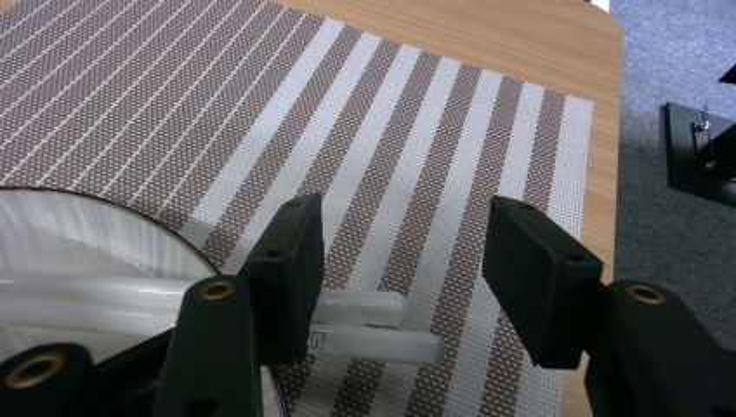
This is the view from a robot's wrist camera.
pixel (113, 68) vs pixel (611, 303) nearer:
Pixel (611, 303).
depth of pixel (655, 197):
36.3 inches.
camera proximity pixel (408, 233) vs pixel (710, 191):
Pixel (408, 233).
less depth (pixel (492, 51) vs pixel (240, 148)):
Pixel (240, 148).
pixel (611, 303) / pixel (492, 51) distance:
6.9 inches.
